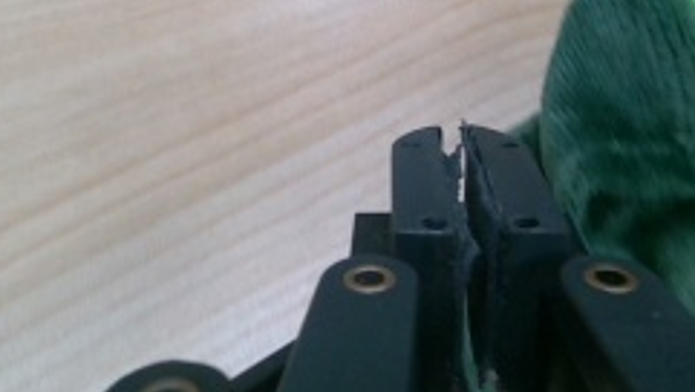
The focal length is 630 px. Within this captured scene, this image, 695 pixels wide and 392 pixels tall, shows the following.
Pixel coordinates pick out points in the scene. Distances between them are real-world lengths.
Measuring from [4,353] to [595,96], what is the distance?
162 mm

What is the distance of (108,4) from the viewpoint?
0.229 meters

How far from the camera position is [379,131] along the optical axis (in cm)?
21.2

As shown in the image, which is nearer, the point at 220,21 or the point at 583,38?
the point at 583,38

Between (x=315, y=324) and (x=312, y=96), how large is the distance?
15.8 cm

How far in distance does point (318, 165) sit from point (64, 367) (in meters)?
0.090

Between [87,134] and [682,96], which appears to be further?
[87,134]

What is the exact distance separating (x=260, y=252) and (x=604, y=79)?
10.7 centimetres

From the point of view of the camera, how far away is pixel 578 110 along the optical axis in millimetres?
137

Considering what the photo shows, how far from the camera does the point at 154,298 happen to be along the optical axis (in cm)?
18.1

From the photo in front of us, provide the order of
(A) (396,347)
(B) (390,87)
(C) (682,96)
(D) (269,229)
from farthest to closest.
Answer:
(B) (390,87), (D) (269,229), (C) (682,96), (A) (396,347)

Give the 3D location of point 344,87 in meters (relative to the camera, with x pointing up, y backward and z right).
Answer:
(0.038, -0.219, -0.001)

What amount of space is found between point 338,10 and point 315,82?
0.036 metres

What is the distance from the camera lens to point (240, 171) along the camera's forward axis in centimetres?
20.1

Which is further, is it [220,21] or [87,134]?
[220,21]

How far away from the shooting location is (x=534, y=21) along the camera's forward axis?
24.2 centimetres

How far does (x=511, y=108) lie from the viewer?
22.1 cm

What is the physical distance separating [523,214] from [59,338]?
5.57 inches

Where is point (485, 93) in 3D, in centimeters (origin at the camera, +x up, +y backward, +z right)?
(3.7, -22.3, 5.0)

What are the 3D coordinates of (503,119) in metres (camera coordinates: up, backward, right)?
(0.027, -0.218, 0.055)

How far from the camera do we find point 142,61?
21.8cm

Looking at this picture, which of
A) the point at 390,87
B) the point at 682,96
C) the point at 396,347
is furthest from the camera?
the point at 390,87

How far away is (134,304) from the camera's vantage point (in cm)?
18.0
